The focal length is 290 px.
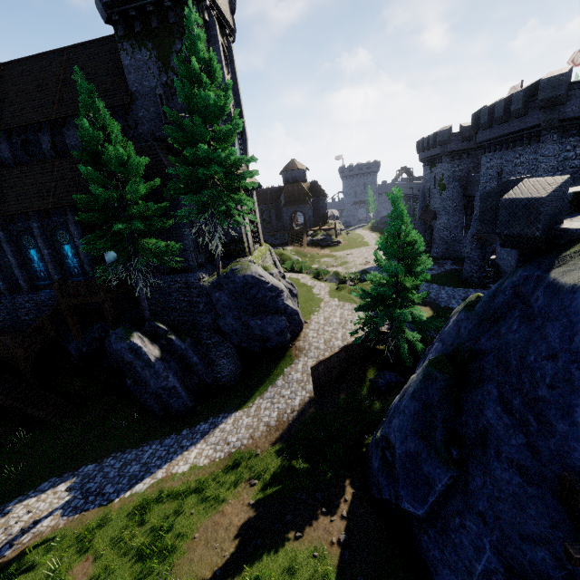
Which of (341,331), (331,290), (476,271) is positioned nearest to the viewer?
(341,331)

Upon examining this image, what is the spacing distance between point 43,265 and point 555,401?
97.6 feet

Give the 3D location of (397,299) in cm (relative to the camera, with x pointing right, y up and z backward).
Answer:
(634, -56, -1712)

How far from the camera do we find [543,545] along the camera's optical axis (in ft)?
22.6

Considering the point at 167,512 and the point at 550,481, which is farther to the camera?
the point at 167,512

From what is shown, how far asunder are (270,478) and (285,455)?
1.25 meters

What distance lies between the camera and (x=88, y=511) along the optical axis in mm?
13531

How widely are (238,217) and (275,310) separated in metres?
6.60

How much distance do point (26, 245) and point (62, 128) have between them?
905 cm

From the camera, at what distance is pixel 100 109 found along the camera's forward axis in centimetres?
1479

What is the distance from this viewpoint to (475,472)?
866 cm

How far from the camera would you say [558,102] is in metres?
19.5

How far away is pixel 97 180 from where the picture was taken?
1492 cm

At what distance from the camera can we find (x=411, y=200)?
6781 cm

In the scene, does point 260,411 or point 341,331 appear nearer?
point 260,411

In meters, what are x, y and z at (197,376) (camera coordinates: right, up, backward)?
(-6.48, -6.03, -20.22)

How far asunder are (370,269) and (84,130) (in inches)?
1344

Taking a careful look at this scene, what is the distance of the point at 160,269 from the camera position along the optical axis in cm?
2097

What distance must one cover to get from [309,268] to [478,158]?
33669 millimetres

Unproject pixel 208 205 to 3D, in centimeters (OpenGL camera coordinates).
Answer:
(-447, 468, -1600)

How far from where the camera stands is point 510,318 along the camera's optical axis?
934 cm

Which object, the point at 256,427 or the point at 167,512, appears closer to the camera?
the point at 167,512

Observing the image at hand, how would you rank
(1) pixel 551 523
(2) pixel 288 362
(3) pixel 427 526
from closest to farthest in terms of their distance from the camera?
(1) pixel 551 523 → (3) pixel 427 526 → (2) pixel 288 362
